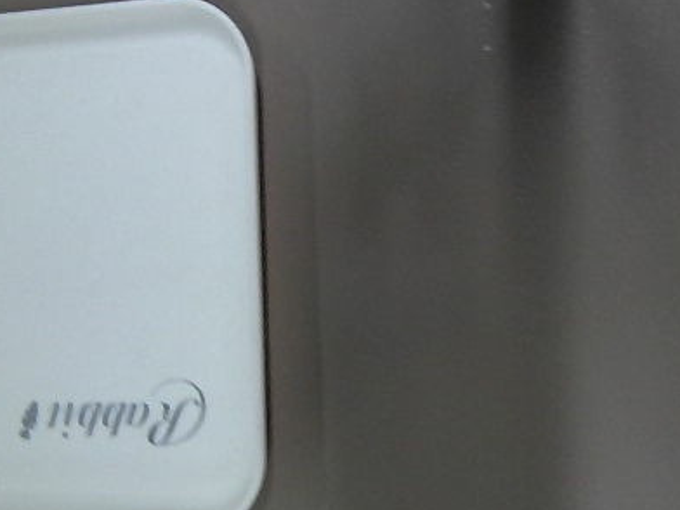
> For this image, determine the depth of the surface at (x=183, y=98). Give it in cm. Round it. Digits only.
36
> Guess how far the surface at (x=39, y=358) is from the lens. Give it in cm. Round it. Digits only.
37
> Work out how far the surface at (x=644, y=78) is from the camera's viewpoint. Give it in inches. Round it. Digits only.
12
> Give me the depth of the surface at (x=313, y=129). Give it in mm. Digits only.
344
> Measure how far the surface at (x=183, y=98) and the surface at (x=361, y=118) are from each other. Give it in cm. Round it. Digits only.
8
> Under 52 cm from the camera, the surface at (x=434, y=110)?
Yes
